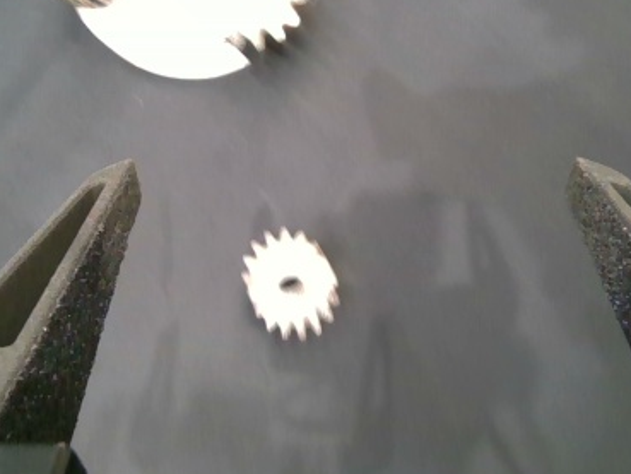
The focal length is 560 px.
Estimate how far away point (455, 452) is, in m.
0.266
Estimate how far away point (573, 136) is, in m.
0.254
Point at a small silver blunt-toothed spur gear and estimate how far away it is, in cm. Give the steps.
Position in the image: (288, 276)
Endpoints: (276, 238), (306, 328)
Span in the image = √((306 − 276)² + (328 − 238)²) = 95 px
Real span ≈ 4.3 cm
Distance = focal length × real span ÷ span in the image = 560 × 4.3 ÷ 95 = 25.3 cm
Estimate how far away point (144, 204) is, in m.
0.289
